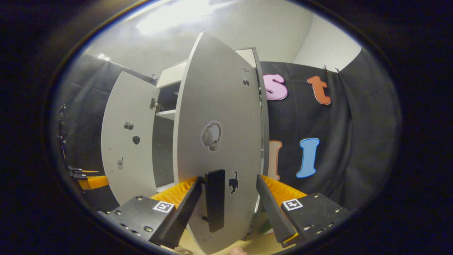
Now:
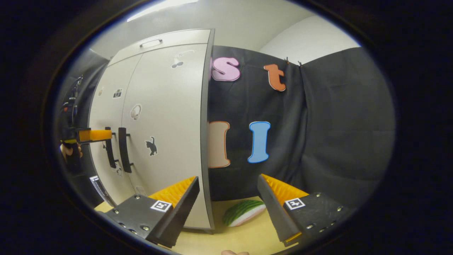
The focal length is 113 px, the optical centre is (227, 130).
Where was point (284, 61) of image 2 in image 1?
[323, 70]
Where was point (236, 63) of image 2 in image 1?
[281, 79]
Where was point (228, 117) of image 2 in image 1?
[280, 136]
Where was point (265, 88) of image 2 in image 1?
[312, 103]
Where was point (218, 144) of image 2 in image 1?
[271, 161]
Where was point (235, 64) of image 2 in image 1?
[281, 81]
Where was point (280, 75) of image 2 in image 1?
[324, 88]
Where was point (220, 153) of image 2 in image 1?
[272, 169]
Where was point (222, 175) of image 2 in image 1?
hidden
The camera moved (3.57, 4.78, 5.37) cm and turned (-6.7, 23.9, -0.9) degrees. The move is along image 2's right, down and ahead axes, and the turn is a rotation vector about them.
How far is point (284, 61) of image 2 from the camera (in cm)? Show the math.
Match in image 1: (323, 70)
Lens distortion: too large to triangulate
Estimated depth ≈ 77.8 cm
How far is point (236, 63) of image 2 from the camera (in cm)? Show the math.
Match in image 1: (281, 79)
Lens distortion: too large to triangulate
Estimated depth ≈ 68.8 cm
